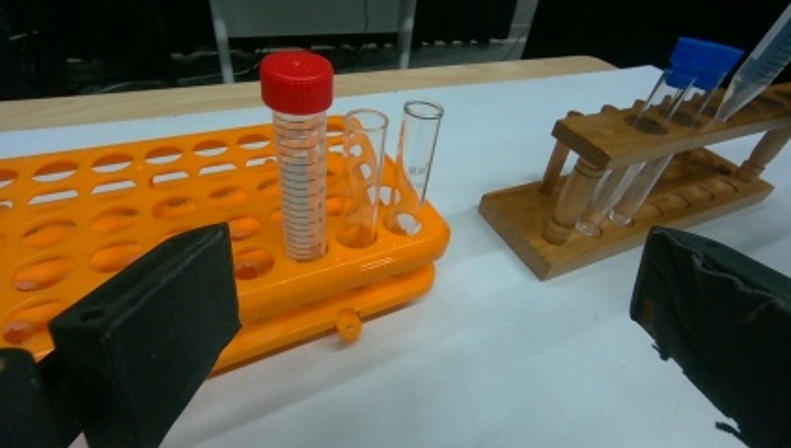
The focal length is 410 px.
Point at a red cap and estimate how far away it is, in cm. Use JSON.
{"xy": [295, 70], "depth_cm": 11.4}
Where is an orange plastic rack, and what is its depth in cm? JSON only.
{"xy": [97, 200], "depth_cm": 17.5}
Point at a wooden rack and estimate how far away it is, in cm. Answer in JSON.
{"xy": [707, 187], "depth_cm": 30.5}
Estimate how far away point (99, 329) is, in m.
0.053
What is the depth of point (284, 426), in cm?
16.0
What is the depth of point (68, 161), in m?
0.193
